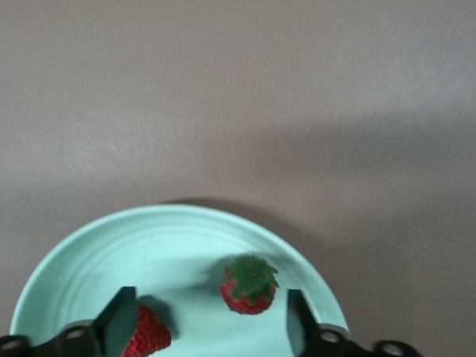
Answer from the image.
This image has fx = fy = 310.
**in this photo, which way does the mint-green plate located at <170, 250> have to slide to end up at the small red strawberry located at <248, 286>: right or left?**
right

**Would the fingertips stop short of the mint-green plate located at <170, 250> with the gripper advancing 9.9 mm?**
yes

